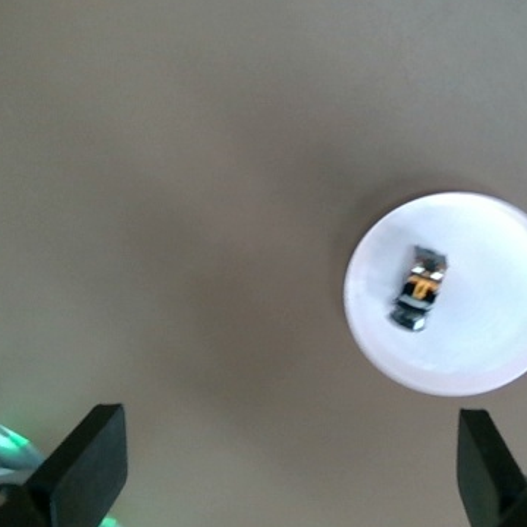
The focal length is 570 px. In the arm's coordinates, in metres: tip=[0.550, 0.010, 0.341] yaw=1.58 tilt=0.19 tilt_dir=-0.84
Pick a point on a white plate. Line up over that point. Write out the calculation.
White plate: at (495, 316)
Spot straight below the gripper: (373, 192)
Gap right in the image ≈ 0.109 m
Gap up in the image ≈ -0.109 m
Image right, in the arm's axes = (cos(yaw), sin(yaw)) = (cos(1.58), sin(1.58)) = (-0.009, 1.000)
Image up, in the arm's axes = (-sin(yaw), cos(yaw)) = (-1.000, -0.009)
Move = gap right × image right + gap up × image up = 0.109 × (-0.009, 1.000) + (-0.109) × (-1.000, -0.009) = (0.108, 0.110) m
New position = tip + move = (0.550, 0.010) + (0.108, 0.110) = (0.658, 0.120) m
Length of the move = √(0.108² + 0.110²) = 0.154 m
Lined up before moving (within 0.02 m)? 0.154 ≥ 0.02, so no
